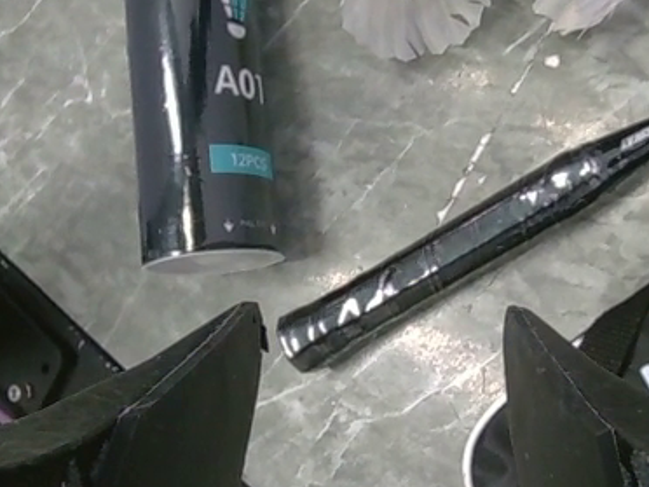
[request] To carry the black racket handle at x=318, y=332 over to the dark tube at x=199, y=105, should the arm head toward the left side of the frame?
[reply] Yes.
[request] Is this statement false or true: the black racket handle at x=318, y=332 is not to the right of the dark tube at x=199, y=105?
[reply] False.
